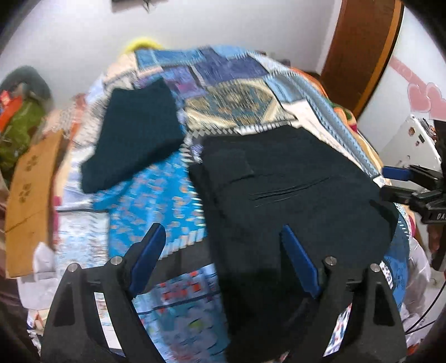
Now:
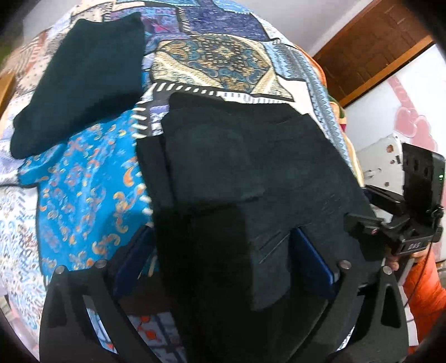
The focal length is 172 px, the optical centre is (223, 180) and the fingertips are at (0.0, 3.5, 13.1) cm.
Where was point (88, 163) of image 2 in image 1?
[153, 191]
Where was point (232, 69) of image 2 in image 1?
[242, 108]
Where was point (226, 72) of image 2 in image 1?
[238, 112]
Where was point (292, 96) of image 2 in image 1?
[295, 116]
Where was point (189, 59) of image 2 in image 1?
[210, 110]
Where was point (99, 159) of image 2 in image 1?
[162, 187]
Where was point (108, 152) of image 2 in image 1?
[168, 181]
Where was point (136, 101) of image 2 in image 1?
[179, 144]
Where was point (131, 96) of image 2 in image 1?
[176, 143]
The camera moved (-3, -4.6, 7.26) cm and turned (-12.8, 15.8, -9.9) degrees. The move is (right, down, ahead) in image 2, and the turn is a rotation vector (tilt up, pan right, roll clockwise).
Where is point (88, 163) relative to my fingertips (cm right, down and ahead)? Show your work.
Match in image 1: (153, 191)
Lens distortion: too large to triangulate
Depth by eye ≈ 15.3 cm
Right of the camera ≈ -15.7 cm
Down from the camera ≈ -1.9 cm
From the fingertips = (right, down, depth) - fingertips = (-15.7, -1.9, 15.3) - (0.0, 3.5, 13.1) = (-15.7, -5.4, 2.2) cm
Is that point where the fingertips would close? no
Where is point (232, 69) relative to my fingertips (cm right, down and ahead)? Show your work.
Match in image 1: (242, 108)
Lens distortion: too large to triangulate
Depth by eye ≈ 22.2 cm
Right of the camera ≈ 1.4 cm
Down from the camera ≈ -16.9 cm
From the fingertips = (right, down, depth) - fingertips = (1.4, -16.9, 22.2) - (0.0, 3.5, 13.1) = (1.4, -20.4, 9.1) cm
Is that point where the fingertips would close? no
